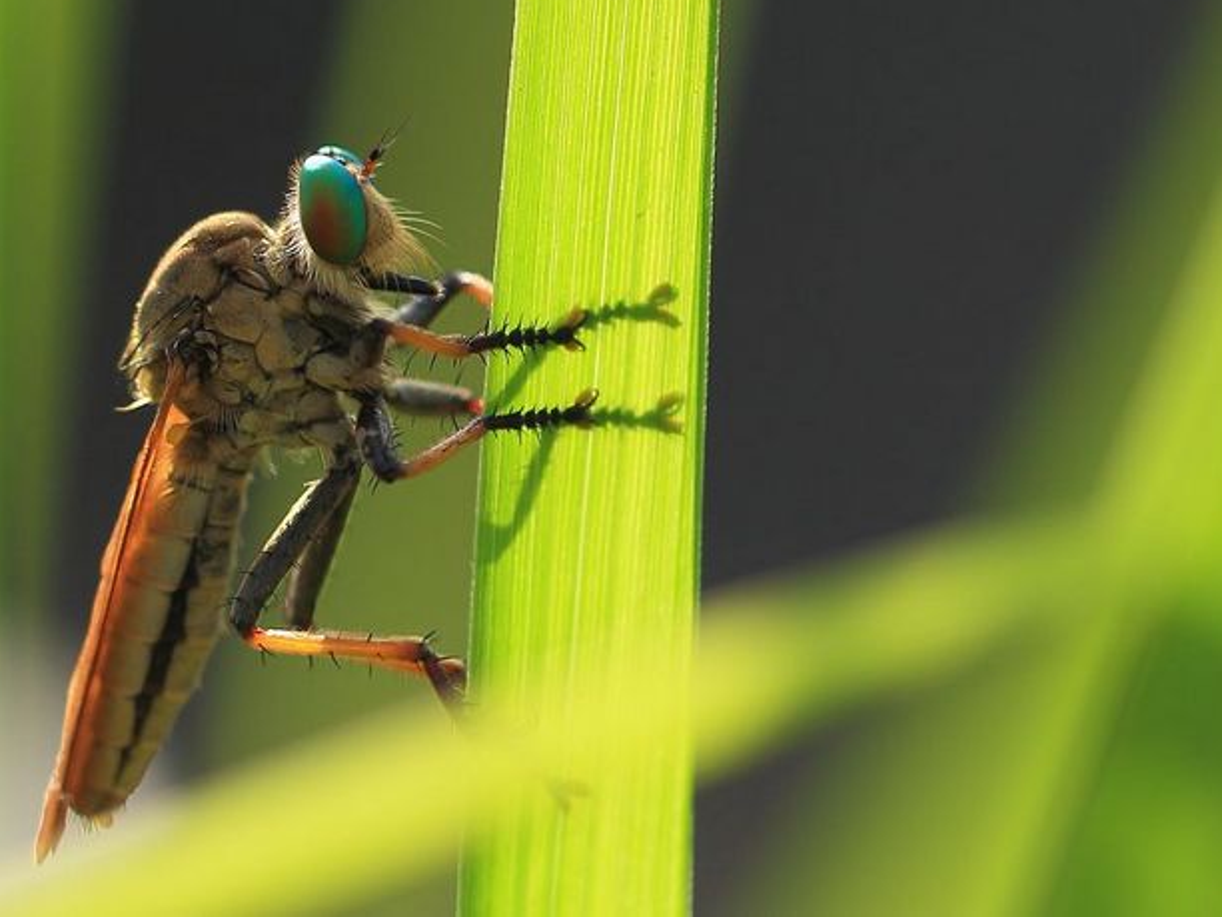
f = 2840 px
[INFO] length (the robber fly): 2.2 centimeters.
